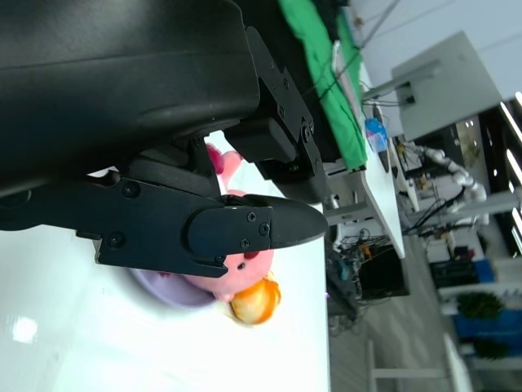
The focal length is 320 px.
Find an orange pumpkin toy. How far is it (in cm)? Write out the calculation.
Position in the image: (255, 300)
Edge pixels: (235, 316), (280, 291)
Size in pixels = √((280 - 235)² + (316 - 291)²) = 51 px
Physical size ≈ 7.5 cm
Depth = focal length × physical size / size in pixels = 320 × 7.5 / 51 = 47.1 cm
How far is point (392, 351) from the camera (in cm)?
358.7
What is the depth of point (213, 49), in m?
0.075
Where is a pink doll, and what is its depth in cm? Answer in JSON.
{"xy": [241, 265], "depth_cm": 35.6}
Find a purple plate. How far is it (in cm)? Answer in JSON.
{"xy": [159, 287], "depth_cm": 33.0}
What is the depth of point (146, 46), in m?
0.062
